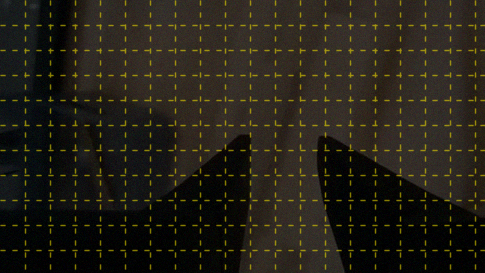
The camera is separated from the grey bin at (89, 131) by 13 in.
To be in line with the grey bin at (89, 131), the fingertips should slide 7 in left.
